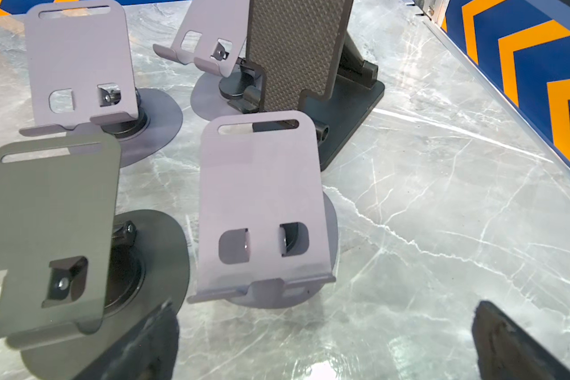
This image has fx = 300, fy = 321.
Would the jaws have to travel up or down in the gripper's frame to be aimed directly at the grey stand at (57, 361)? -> Shift down.
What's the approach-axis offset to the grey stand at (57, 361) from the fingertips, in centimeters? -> 2.4 centimeters.
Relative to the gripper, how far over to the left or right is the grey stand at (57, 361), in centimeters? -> Probably 13.2 centimeters left.
